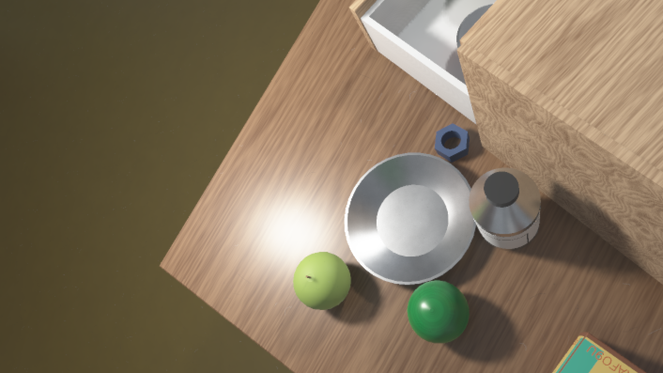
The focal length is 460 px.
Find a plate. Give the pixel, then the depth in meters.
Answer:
(409, 218), 0.560 meters

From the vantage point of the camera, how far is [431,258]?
0.529 meters

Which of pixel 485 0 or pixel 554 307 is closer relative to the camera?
pixel 554 307

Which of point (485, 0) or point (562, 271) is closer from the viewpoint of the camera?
point (562, 271)

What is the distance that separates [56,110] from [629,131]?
83.48 inches

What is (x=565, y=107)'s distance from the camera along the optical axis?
32.2 centimetres

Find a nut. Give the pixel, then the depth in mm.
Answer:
(448, 134), 565 mm

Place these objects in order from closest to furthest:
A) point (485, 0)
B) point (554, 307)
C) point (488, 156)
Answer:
point (554, 307), point (488, 156), point (485, 0)

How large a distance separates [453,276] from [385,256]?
0.085 metres

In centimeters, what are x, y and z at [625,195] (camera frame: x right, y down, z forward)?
(22.8, 0.7, 33.6)

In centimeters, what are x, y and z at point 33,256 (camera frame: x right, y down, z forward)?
(-108.2, 25.6, 174.5)

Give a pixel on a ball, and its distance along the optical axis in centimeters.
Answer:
(438,312), 45.4 centimeters

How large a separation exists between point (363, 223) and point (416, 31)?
27.6 cm

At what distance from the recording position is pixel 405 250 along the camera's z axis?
55.0 cm

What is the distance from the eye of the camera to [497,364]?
476 mm

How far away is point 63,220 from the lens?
5.704ft

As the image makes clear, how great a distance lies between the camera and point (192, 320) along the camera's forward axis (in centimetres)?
138.8

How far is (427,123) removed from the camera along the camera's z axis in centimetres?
59.3

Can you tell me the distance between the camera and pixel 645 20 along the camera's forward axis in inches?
12.49

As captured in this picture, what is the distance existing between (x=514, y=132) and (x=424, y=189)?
0.534ft

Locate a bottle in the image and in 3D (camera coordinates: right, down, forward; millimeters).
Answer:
[506,208], at (160, 20, 403)
